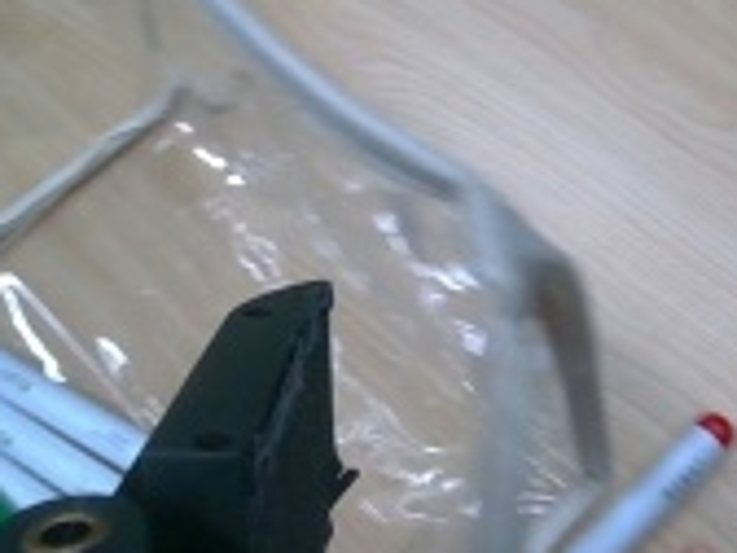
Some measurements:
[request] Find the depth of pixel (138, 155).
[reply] 16.1 in
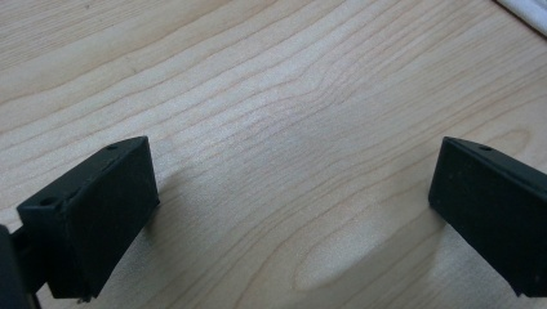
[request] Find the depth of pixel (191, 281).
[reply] 3.5 in
